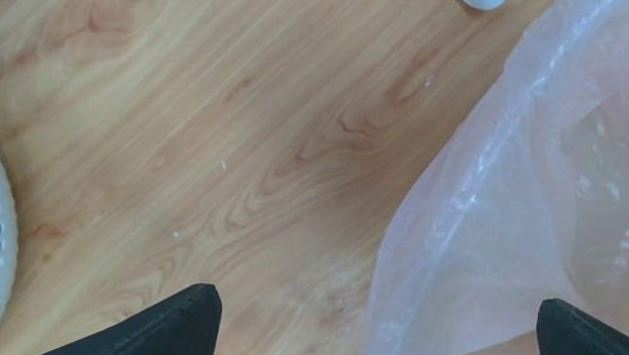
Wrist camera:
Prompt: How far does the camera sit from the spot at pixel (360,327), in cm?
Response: Roughly 41.7cm

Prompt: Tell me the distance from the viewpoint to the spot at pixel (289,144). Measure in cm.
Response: Roughly 42.4cm

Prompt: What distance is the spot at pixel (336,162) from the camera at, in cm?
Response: Roughly 42.0cm

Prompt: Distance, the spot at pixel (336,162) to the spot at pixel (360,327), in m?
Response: Roughly 0.128m

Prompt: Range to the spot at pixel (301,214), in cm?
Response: Roughly 42.3cm

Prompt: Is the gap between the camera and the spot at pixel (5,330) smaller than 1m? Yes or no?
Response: Yes

